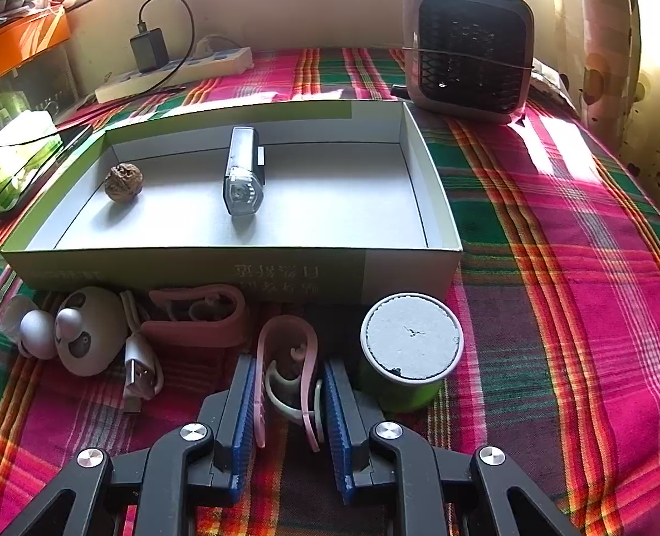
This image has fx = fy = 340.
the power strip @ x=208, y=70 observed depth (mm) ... 396
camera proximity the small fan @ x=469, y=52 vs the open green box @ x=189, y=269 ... open green box
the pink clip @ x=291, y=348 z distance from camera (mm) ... 122
